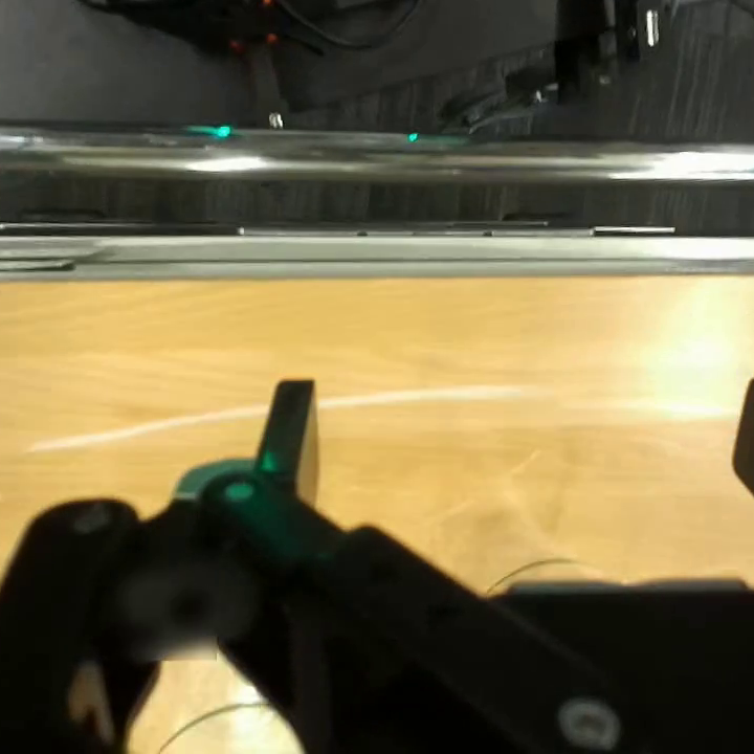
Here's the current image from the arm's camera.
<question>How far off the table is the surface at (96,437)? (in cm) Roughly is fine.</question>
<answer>0 centimeters.</answer>
